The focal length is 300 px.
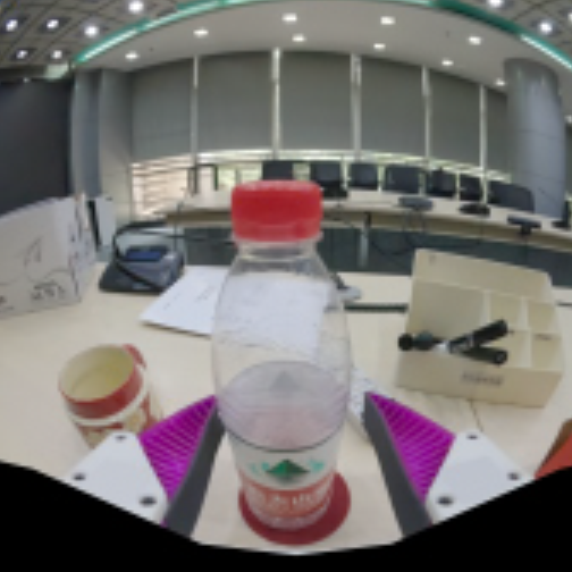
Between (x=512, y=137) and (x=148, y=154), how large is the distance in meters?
5.993

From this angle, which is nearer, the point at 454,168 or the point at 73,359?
the point at 73,359

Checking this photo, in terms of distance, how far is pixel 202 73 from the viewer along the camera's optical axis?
3.987 meters

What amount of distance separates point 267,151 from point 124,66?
3150 millimetres

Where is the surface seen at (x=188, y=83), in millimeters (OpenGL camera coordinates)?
(-1717, 3483, -4040)

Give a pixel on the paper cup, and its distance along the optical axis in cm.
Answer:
(107, 389), 19.2 cm

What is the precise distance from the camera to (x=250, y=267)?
0.347ft

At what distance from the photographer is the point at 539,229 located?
4.213ft

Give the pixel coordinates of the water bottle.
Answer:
[284,366]

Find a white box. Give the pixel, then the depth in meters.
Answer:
(440, 379), 0.285 meters

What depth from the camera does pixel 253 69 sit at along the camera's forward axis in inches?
157.44

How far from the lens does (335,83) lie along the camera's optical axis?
4.109m

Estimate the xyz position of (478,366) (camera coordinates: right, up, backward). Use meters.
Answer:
(0.203, -0.086, -0.259)

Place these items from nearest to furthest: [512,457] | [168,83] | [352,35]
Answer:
1. [512,457]
2. [352,35]
3. [168,83]

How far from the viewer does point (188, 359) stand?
37.1 centimetres

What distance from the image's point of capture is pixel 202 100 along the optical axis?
4.202 m

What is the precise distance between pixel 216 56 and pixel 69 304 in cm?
527.1

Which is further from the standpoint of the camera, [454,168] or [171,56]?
[454,168]

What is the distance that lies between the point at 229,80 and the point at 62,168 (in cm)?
305.7

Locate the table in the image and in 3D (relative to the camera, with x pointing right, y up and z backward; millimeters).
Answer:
(372, 362), at (111, -98, -362)

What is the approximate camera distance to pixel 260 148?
4.576m
